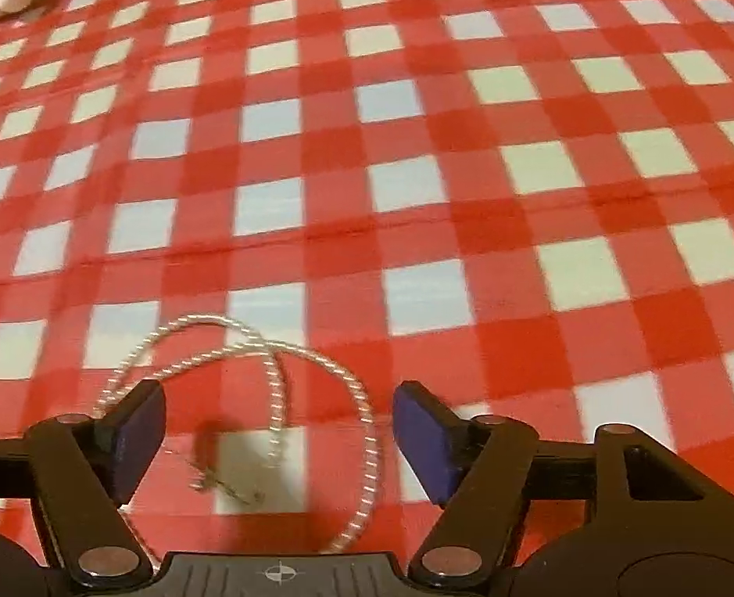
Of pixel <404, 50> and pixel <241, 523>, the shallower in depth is pixel <241, 523>.
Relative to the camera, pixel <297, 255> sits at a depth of 21.1 cm.
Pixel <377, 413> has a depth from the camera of 17.3 cm.
